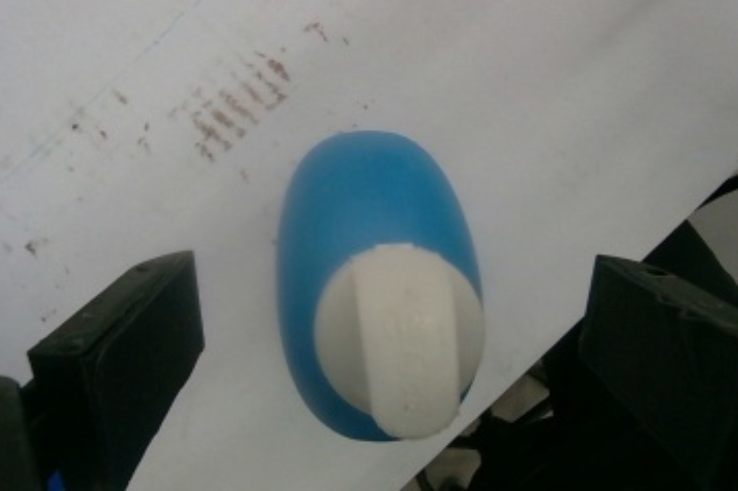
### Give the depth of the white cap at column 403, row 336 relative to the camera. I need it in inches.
3.0 inches

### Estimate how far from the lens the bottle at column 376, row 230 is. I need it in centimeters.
9.5 centimeters

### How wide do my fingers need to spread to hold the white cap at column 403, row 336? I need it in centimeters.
3.1 centimeters

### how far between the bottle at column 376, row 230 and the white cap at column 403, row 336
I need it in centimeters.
2.7 centimeters

